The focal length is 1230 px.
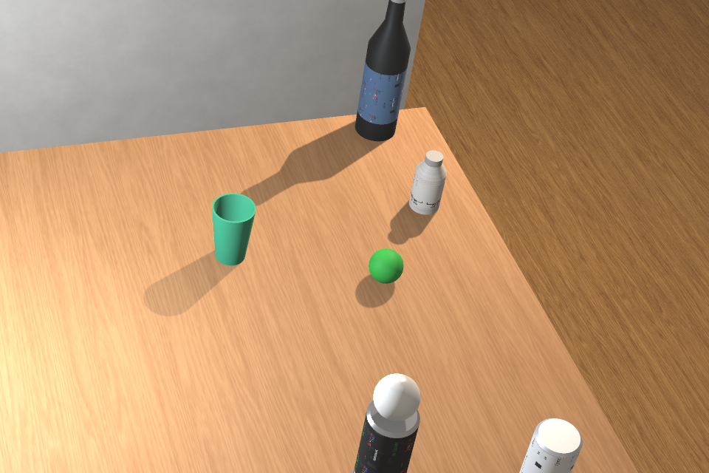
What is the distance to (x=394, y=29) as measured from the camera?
2122 millimetres

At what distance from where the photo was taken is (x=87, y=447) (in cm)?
169.4

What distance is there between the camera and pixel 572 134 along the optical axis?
3.753 metres

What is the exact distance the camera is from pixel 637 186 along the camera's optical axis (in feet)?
11.841

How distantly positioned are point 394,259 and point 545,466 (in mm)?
456

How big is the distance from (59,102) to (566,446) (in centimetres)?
112.3

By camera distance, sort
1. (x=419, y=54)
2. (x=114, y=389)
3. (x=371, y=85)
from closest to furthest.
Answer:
1. (x=114, y=389)
2. (x=371, y=85)
3. (x=419, y=54)

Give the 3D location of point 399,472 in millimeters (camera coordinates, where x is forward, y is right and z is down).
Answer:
(1528, 57, 294)

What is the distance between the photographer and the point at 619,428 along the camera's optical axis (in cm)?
293.0

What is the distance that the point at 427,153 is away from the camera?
208.1 centimetres

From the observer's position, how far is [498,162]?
3.607 m

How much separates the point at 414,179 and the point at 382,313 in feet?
0.910

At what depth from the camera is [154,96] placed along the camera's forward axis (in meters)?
2.273

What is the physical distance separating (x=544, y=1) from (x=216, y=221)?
2659mm

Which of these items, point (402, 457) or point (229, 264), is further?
point (229, 264)

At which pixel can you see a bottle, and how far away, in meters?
(428,184), 2.087 meters

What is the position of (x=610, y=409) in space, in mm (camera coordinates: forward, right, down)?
(2970, 619, 417)

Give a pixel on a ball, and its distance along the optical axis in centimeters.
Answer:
(396, 397), 144.6 centimeters

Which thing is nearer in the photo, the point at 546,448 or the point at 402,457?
the point at 402,457
